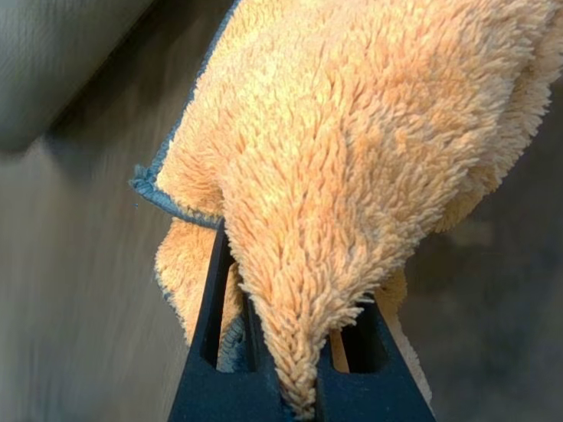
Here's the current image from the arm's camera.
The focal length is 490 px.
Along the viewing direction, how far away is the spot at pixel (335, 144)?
Close to 90 millimetres.
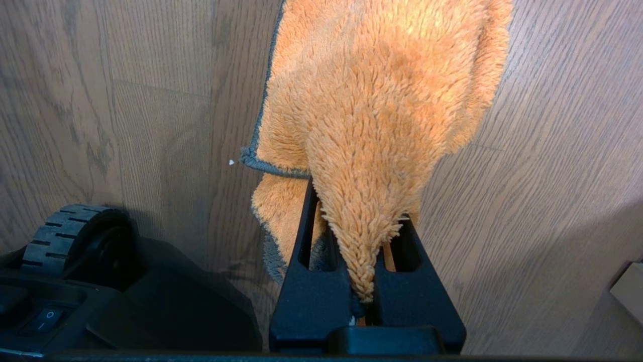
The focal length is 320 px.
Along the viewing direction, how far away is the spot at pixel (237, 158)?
Close to 428 millimetres.
